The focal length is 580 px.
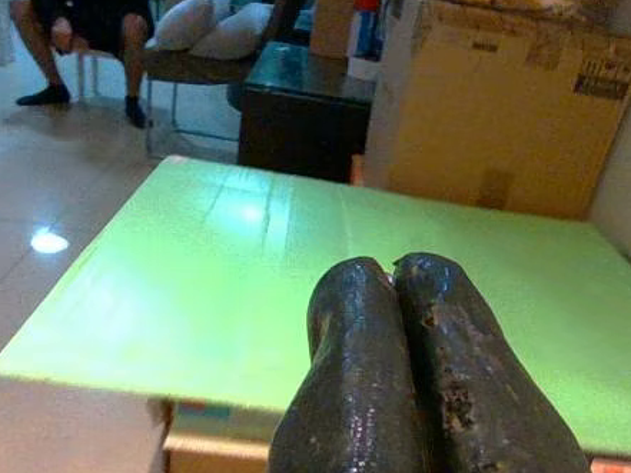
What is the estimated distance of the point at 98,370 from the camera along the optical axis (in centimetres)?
40.2

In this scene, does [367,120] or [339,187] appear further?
[367,120]

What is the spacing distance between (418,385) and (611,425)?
442mm

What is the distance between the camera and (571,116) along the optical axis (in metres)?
0.79

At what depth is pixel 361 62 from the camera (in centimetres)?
132.6

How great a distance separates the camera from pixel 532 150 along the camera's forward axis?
0.81m

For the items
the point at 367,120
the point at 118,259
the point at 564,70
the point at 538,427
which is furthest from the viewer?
the point at 367,120

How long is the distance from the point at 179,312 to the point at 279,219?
0.751 feet

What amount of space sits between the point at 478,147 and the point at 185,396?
572mm

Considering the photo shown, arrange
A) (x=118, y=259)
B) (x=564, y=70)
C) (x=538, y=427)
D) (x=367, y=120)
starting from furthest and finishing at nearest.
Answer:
1. (x=367, y=120)
2. (x=564, y=70)
3. (x=118, y=259)
4. (x=538, y=427)

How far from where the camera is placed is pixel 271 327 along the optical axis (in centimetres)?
47.6

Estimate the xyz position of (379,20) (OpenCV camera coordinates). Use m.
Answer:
(0.155, -0.512, 1.381)

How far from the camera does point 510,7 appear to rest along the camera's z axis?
30.86 inches

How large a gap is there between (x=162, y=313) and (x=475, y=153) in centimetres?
51.9

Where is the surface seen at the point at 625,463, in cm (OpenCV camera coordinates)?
(22.8, 16.7, 40.6)

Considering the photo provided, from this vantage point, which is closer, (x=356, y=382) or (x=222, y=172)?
(x=356, y=382)

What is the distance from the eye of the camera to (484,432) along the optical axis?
0.06 m

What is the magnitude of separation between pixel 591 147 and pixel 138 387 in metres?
0.70

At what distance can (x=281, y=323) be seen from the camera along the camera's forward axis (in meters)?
0.48

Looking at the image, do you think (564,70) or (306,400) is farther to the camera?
(564,70)

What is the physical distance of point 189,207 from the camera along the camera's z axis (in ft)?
2.18

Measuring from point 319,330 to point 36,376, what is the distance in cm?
36.8

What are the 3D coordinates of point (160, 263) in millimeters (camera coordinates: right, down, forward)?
(-141, 25, 544)
